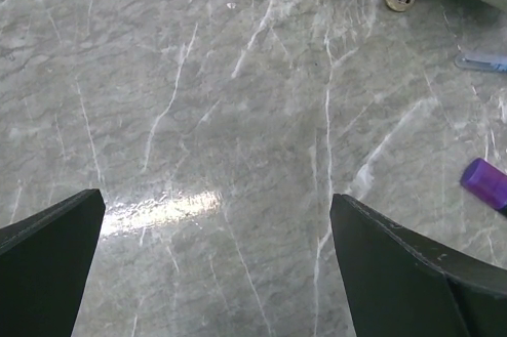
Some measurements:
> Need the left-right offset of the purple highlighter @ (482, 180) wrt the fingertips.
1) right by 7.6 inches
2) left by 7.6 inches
1
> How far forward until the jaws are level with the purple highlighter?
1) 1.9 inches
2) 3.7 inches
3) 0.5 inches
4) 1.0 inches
2
